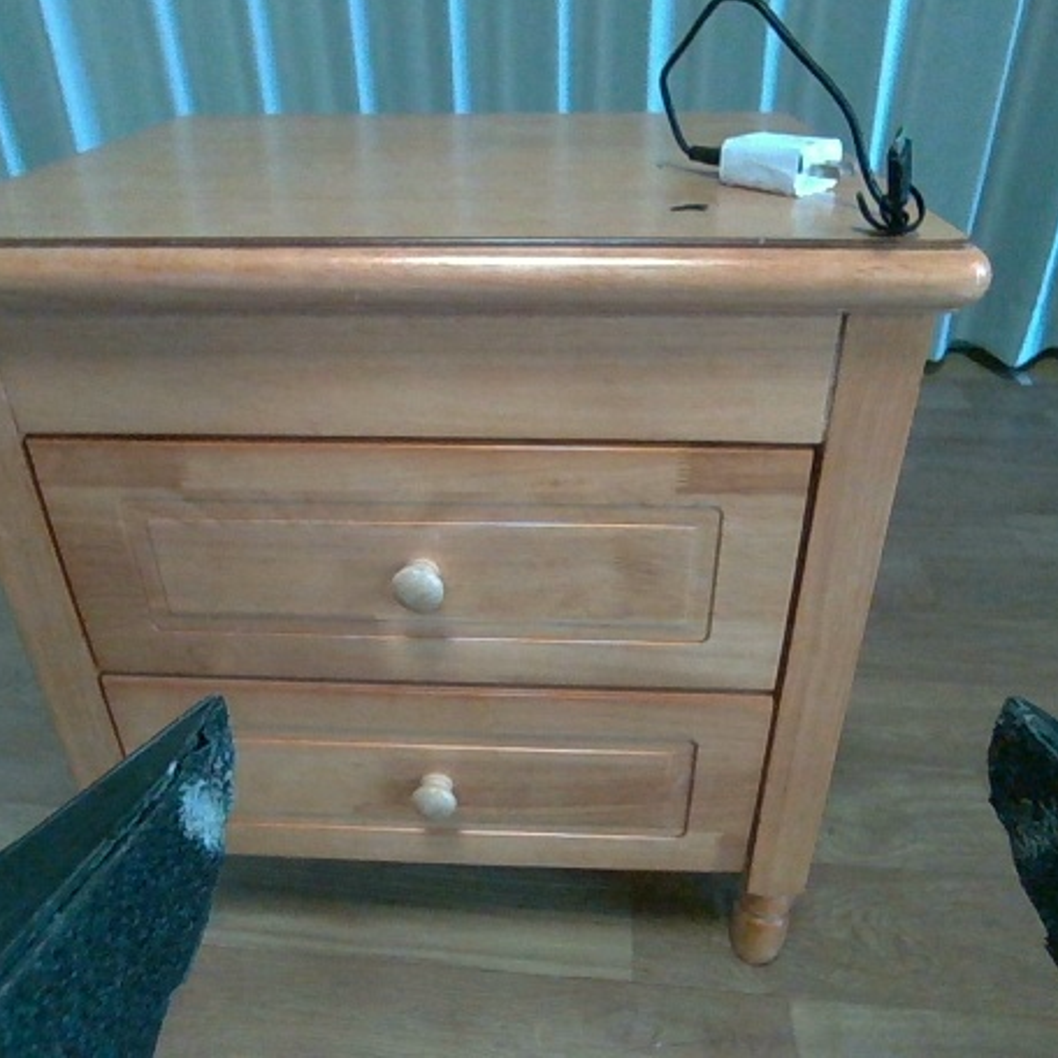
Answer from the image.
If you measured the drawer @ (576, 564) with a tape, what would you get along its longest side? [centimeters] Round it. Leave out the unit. 37
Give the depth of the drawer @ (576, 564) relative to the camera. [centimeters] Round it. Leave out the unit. 45
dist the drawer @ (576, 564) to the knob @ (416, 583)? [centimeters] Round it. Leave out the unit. 8
